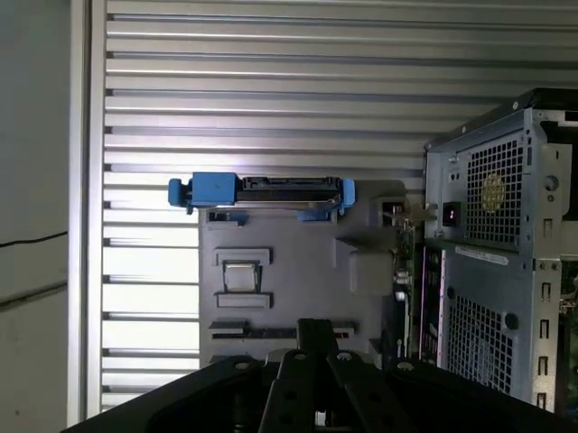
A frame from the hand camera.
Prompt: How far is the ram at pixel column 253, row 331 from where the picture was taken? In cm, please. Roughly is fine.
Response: The distance between the lens and the ram at pixel column 253, row 331 is 36 cm.

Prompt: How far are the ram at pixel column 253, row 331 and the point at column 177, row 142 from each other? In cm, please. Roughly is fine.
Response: As the crow flies, the ram at pixel column 253, row 331 to the point at column 177, row 142 is 21 cm.

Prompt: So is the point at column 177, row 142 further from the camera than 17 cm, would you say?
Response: Yes

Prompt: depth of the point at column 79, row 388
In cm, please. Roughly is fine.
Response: From the viewpoint of this photo, the point at column 79, row 388 is 37 cm away.

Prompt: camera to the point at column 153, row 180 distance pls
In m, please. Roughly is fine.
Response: The distance from the camera to the point at column 153, row 180 is 0.38 m.

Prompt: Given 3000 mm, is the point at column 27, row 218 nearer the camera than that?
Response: Yes

